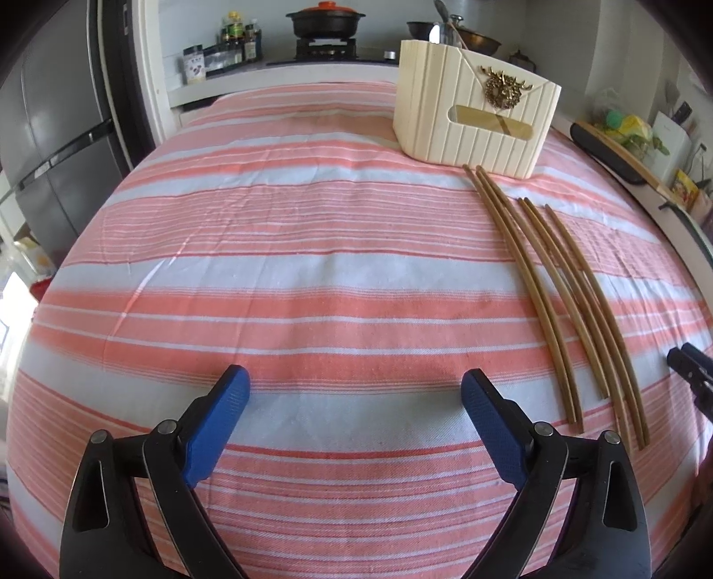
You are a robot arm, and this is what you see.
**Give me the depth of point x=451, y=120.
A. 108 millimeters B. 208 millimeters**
B. 208 millimeters

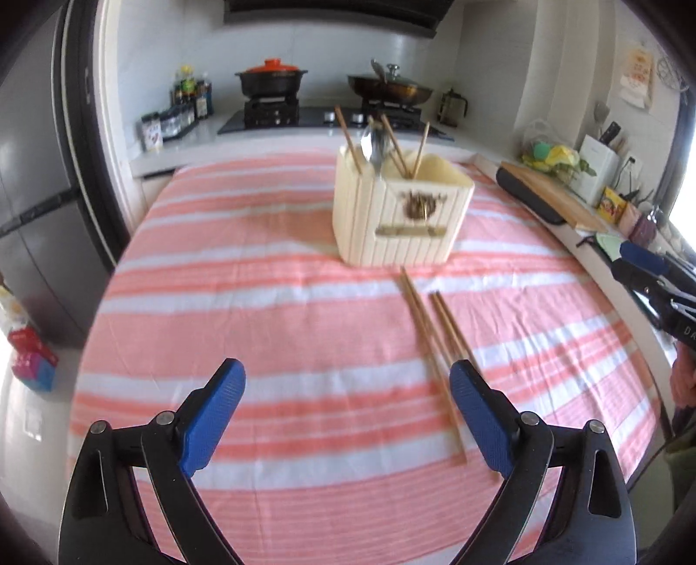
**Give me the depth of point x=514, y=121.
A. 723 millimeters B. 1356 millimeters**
A. 723 millimeters

